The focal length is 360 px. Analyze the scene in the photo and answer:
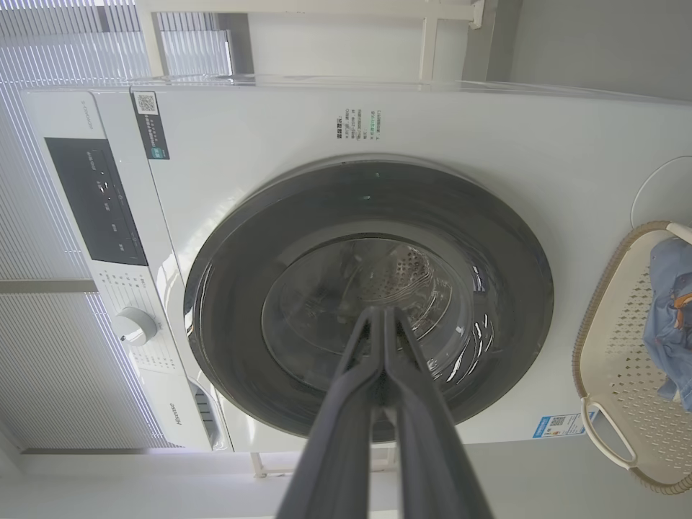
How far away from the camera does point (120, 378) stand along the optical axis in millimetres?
1618

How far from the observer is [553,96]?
338 mm

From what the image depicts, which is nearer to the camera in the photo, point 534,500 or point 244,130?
point 244,130

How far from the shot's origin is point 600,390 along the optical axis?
46.3cm

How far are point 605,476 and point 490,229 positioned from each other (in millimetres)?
575

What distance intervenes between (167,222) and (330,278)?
204mm

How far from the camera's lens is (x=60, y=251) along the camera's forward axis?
4.237ft

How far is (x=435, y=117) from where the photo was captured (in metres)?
0.350

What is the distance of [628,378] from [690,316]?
0.203 m

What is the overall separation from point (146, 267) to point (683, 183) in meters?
0.643

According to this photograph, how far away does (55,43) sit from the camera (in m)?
0.965

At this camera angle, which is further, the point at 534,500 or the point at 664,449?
the point at 534,500

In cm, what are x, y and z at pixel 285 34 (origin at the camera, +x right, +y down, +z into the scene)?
(-17.1, -64.0, 101.0)

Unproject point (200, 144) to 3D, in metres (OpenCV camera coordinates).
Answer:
(-0.147, -0.116, 0.369)

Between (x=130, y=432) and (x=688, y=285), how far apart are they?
223.1 cm

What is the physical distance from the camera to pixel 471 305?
45.4 centimetres

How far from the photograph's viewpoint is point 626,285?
42.3 centimetres

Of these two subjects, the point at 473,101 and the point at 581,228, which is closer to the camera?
the point at 473,101

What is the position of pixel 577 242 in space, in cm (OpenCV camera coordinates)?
(28.4, -2.0, 41.3)

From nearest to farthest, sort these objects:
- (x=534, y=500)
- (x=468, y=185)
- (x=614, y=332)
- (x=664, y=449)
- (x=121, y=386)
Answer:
(x=468, y=185) < (x=664, y=449) < (x=614, y=332) < (x=534, y=500) < (x=121, y=386)

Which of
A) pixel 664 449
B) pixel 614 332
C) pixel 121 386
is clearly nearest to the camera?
pixel 664 449

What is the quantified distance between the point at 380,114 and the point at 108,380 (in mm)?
1803

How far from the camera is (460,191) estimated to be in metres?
0.340
